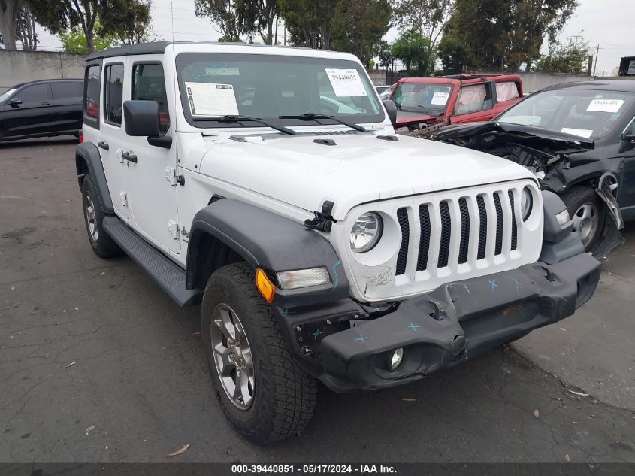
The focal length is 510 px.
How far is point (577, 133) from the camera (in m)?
5.555
